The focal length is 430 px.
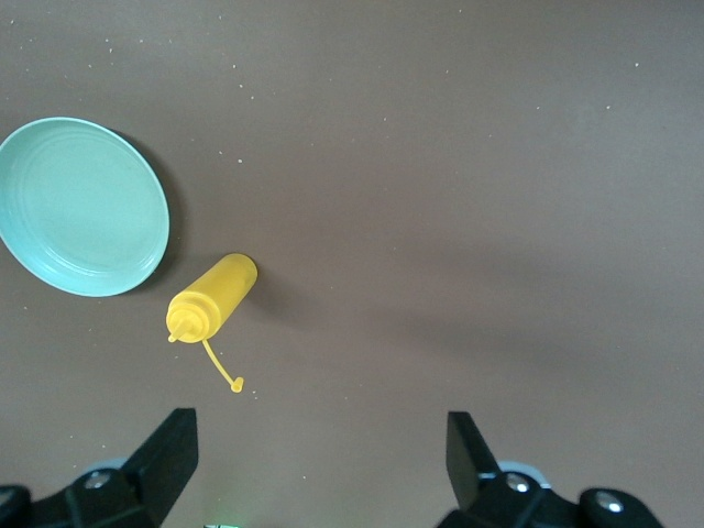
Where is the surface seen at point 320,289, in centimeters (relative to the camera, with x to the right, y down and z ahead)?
(-4.1, 2.8, 50.8)

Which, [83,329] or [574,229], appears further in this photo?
[83,329]

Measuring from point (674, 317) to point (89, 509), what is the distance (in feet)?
1.984

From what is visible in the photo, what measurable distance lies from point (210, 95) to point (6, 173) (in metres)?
0.242

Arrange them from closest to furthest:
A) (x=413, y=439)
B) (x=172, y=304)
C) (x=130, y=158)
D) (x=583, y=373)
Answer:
(x=172, y=304) < (x=130, y=158) < (x=583, y=373) < (x=413, y=439)

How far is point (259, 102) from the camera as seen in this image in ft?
1.468

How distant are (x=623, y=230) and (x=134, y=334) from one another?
599 millimetres

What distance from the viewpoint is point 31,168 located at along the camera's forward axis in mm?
468

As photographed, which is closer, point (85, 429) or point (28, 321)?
point (28, 321)

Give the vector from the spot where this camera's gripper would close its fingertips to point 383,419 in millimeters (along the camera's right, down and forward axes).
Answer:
(48, 143, 397)

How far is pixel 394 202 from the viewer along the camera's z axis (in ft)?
1.553

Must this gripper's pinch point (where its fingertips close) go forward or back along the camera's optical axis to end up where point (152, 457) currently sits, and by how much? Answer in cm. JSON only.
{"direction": "back", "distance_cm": 4.6}

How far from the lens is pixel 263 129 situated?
1.494ft

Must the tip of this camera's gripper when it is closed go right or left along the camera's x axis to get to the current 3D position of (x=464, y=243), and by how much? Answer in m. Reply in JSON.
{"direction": "right", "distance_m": 0.136}

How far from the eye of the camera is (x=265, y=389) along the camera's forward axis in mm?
555

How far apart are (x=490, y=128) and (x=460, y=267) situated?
0.156 m

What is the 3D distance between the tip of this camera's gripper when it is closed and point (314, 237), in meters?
0.340

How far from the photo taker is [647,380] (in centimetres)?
53.1

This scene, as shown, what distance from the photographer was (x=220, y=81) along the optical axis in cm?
44.3

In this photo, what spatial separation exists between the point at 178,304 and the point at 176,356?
21.4cm

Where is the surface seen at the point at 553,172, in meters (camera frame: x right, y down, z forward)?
(0.216, -0.102, 0.460)

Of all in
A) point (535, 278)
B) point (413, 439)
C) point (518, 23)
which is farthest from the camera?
point (413, 439)

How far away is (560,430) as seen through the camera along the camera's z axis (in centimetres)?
55.7

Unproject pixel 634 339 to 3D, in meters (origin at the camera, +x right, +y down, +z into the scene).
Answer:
(0.341, 0.090, 0.515)

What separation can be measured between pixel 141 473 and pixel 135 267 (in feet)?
1.424

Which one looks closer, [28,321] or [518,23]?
[518,23]

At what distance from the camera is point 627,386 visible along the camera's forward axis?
535 millimetres
